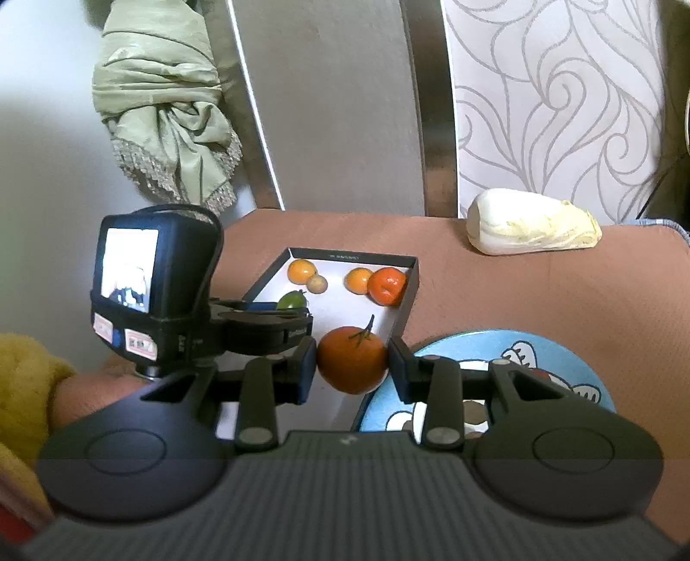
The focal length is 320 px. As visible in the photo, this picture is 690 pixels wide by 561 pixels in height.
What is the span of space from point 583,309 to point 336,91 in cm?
45.8

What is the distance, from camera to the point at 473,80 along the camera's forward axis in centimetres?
42.4

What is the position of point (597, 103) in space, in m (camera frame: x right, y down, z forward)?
(0.415, -0.272, 0.364)

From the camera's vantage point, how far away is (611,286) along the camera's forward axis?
0.299m

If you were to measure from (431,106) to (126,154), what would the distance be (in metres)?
0.471

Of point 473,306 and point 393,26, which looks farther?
point 393,26

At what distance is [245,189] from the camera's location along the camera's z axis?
618mm

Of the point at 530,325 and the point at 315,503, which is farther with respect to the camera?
the point at 530,325

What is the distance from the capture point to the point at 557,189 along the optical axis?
1.593ft

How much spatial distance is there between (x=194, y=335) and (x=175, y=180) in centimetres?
41.8

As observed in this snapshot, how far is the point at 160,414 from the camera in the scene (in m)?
0.056

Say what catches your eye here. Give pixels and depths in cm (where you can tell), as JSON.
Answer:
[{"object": "green tomato", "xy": [291, 300]}, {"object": "yellow sleeve", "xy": [26, 389]}, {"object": "stem", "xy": [364, 334]}, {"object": "box", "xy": [407, 298], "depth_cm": 31.5}, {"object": "blue cartoon plate", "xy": [465, 345], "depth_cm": 25.9}]

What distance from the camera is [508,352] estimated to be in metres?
0.250

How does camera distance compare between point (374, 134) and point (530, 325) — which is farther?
point (374, 134)

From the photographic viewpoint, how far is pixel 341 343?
0.436 feet

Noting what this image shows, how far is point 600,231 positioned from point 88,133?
0.813 metres

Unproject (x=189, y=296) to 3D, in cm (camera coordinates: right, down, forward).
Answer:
(-7.8, 1.5, 14.3)

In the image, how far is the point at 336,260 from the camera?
0.395 m
